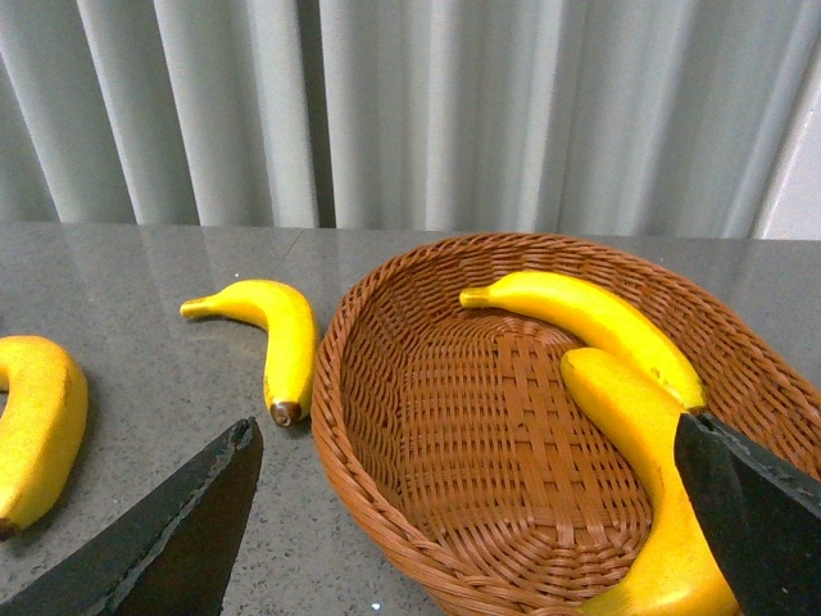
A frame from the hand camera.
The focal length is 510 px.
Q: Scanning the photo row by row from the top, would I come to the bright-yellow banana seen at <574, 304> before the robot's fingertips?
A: yes
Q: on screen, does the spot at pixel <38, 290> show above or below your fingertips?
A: above
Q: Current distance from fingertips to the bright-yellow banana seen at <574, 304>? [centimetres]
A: 30.6
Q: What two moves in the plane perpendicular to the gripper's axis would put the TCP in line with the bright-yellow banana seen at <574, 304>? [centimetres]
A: 11.3 to the right; 11.6 down
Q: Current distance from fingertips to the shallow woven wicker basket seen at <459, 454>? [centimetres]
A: 20.2
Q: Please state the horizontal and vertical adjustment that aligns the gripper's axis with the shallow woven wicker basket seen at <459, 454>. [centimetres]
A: 1.9 to the right; 14.7 down
